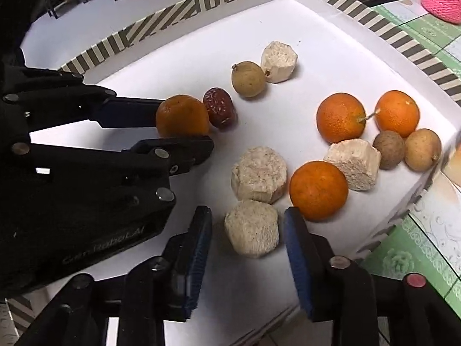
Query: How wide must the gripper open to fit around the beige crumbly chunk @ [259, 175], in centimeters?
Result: Roughly 2.9 centimeters.
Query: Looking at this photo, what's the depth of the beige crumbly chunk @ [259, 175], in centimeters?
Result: The beige crumbly chunk @ [259, 175] sits about 13.3 centimeters away.
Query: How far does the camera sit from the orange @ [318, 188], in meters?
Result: Its depth is about 0.121 meters.
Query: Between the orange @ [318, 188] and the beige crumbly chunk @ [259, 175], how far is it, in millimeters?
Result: The distance is about 31 millimeters.
